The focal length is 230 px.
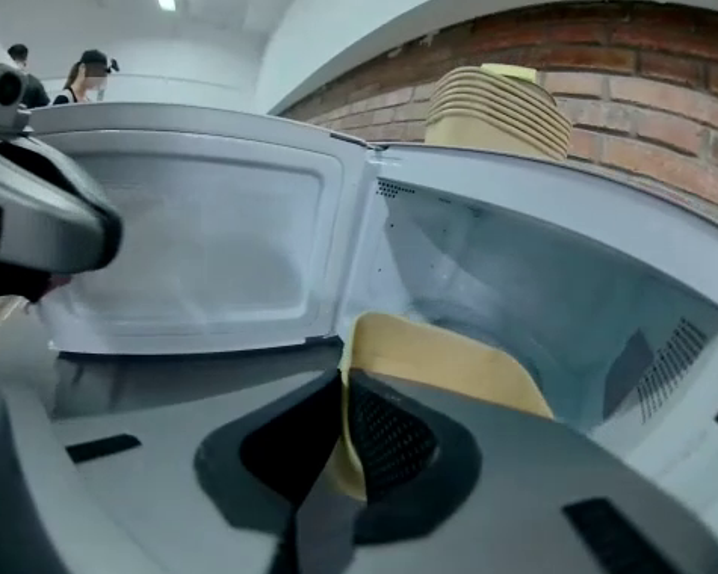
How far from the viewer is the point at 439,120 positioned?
18.9 centimetres

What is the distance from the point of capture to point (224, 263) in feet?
0.643

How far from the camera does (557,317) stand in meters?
0.279

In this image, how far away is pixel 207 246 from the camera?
18.1 cm

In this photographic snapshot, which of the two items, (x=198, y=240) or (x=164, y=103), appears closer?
(x=164, y=103)

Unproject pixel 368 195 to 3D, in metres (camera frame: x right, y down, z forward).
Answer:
(0.010, -0.092, 0.219)

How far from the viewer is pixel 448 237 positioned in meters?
0.370

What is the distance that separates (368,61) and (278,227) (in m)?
0.848

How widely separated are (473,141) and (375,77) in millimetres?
736

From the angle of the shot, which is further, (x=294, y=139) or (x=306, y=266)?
(x=306, y=266)

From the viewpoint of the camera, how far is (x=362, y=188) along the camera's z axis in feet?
0.697

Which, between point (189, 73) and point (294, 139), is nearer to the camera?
point (294, 139)

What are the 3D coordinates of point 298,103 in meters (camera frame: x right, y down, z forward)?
(-0.404, -1.228, 1.207)

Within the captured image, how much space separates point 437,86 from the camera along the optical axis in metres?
0.187

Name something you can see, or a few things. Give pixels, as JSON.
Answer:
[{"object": "container", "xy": [457, 361]}]

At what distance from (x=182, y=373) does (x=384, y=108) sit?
82.2 cm

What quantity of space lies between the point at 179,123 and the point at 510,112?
287 mm

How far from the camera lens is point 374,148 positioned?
194mm
